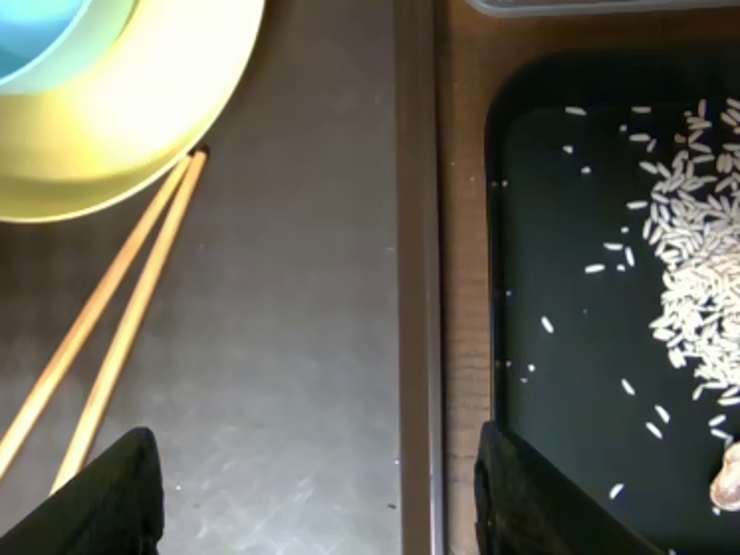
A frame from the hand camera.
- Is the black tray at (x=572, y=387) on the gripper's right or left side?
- Right, as far as I can tell.
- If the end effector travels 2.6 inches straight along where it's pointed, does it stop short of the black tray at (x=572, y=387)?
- yes
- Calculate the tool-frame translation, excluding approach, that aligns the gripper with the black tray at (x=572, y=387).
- It's 3.7 inches right and 2.7 inches down in the gripper's frame.
